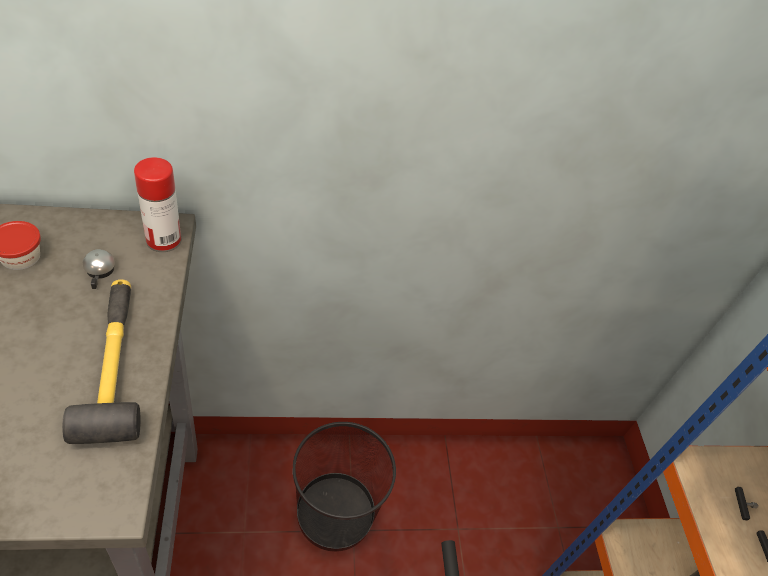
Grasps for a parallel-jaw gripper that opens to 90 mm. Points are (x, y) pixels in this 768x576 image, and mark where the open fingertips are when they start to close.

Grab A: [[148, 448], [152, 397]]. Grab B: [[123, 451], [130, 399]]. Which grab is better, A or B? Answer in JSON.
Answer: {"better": "B", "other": "slips"}

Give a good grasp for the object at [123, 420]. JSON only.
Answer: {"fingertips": [[92, 454], [107, 400]]}

